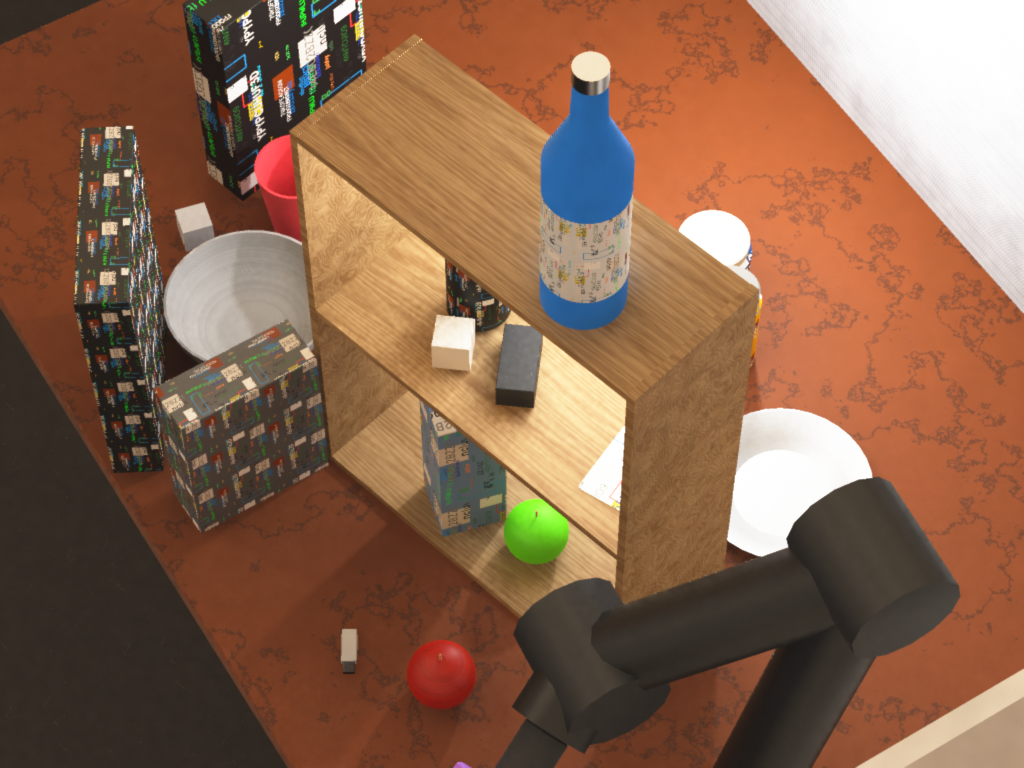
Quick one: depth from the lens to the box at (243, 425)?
2.71 m
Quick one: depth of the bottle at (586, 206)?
2.15 m
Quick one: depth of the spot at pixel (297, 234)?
3.01 m
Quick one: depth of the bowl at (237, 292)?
2.99 m
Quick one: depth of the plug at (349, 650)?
2.74 m
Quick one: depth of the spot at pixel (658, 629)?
2.24 m
